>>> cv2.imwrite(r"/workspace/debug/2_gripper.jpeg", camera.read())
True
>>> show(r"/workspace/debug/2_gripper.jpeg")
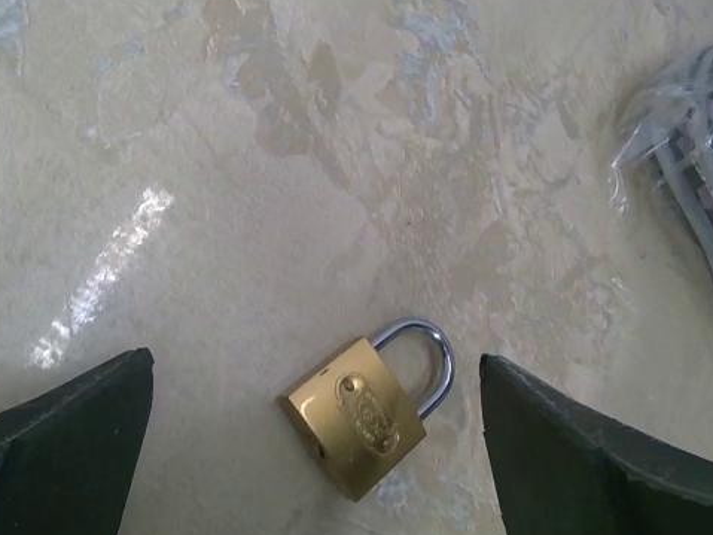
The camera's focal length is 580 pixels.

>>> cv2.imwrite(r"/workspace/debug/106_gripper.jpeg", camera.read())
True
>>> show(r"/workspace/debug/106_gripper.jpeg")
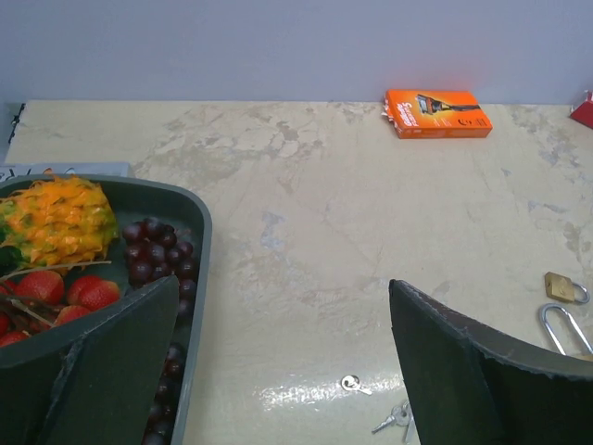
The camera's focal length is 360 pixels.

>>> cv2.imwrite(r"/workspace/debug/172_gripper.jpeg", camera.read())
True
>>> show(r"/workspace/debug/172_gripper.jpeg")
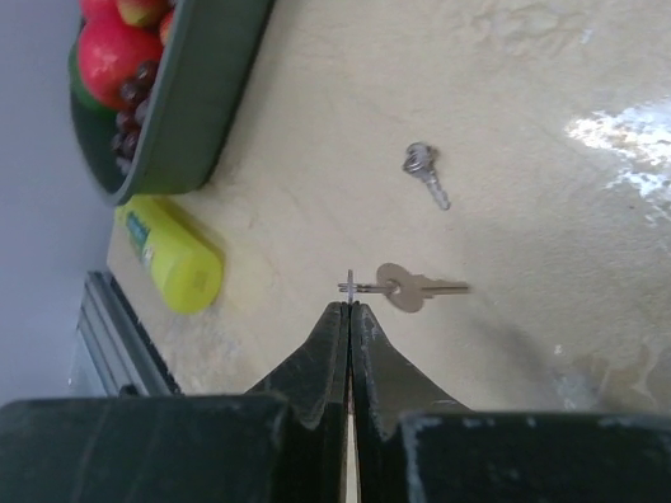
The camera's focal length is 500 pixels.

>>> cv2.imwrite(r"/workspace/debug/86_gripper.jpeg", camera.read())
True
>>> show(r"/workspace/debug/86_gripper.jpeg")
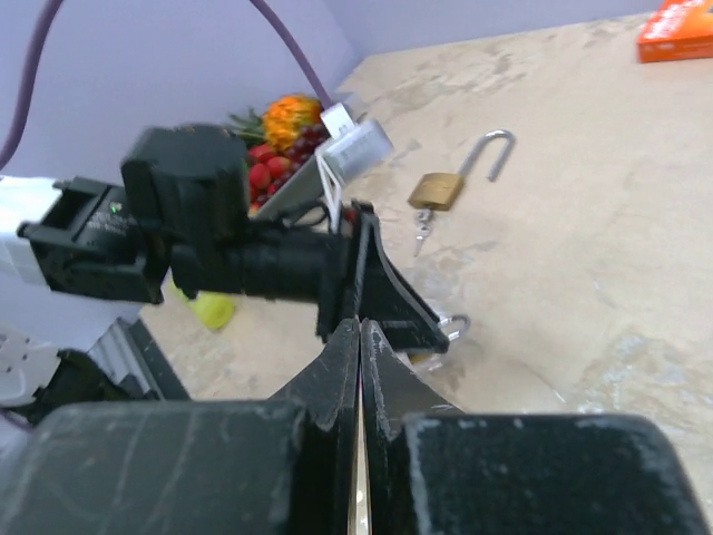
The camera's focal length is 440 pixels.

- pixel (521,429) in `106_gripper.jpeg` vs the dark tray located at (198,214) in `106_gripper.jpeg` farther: The dark tray located at (198,214) in `106_gripper.jpeg`
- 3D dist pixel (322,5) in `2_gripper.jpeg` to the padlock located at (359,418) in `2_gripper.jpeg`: 14.3 cm
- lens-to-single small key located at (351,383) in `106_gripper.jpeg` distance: 39.2 cm
